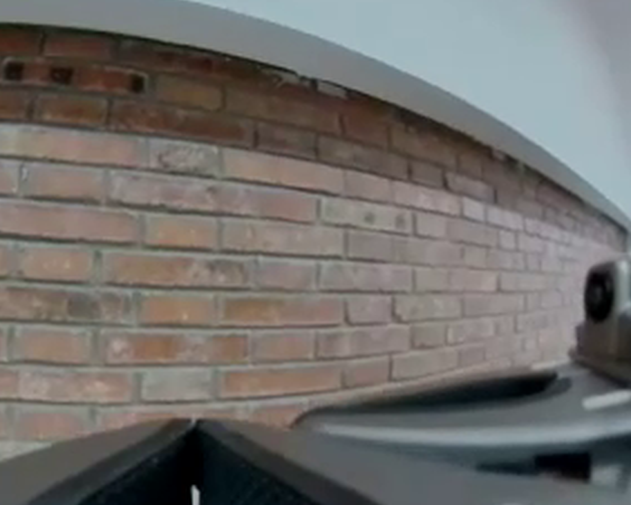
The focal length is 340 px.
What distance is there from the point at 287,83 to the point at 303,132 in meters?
0.094

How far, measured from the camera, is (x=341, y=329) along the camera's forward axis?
2.001 ft

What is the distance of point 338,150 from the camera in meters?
0.631

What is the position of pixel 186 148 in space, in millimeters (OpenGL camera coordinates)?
(-183, 158, -465)

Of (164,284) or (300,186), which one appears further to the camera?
(300,186)

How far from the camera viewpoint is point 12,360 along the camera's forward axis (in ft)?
1.000

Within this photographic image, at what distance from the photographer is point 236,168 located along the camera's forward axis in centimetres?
51.1

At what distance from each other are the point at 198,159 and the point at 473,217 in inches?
27.07

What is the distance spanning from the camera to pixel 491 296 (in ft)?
2.970

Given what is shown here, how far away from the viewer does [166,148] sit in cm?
44.7

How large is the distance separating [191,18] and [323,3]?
0.201m

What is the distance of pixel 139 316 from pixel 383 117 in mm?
605

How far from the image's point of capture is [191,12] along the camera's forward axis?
366mm

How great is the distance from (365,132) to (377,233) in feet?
0.641

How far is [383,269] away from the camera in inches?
26.62

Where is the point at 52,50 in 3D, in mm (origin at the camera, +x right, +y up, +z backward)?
(-357, 313, -347)

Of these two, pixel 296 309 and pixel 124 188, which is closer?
pixel 124 188

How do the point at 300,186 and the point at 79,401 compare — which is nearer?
the point at 79,401

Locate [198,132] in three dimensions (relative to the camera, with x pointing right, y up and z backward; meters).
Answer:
(-0.169, 0.186, -0.477)

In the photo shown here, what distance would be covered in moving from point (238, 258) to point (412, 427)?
432 mm

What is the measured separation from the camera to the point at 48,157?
0.346m

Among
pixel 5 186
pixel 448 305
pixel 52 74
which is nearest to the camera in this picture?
pixel 5 186

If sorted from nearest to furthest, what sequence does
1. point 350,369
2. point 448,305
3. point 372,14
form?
1. point 372,14
2. point 350,369
3. point 448,305
